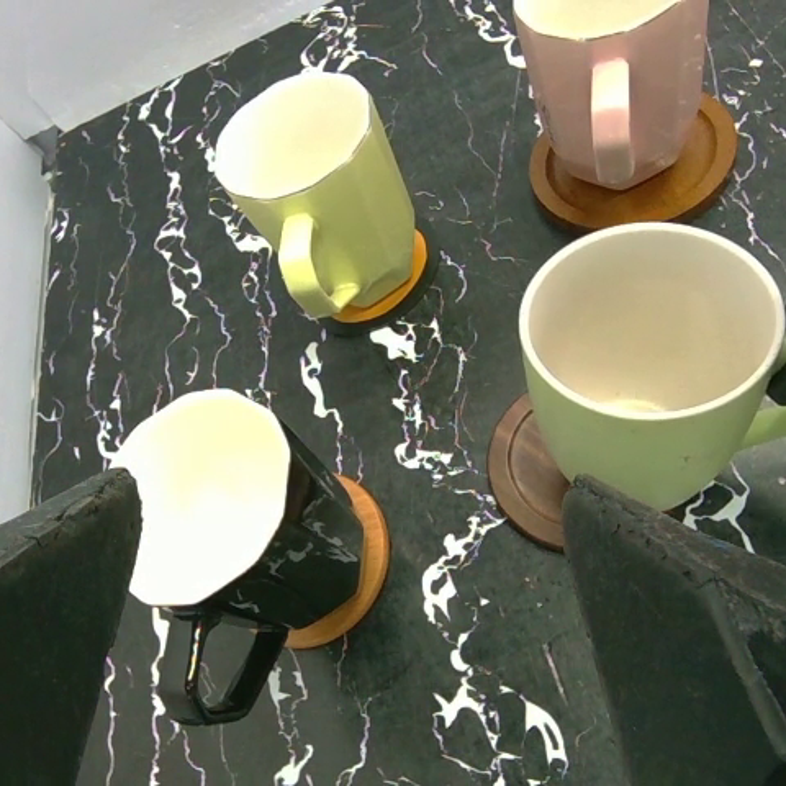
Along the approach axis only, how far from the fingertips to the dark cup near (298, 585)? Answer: 3.9 cm
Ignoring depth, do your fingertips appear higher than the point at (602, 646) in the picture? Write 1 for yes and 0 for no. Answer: 1
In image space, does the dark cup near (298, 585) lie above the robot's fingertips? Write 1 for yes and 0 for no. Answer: 0
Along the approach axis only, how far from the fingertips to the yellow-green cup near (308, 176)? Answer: 20.4 cm
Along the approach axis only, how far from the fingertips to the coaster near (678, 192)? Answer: 24.1 cm
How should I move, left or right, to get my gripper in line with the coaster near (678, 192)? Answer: Right
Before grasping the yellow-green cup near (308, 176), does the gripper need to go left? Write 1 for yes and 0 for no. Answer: 1
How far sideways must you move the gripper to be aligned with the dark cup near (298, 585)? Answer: Left 2.2 cm
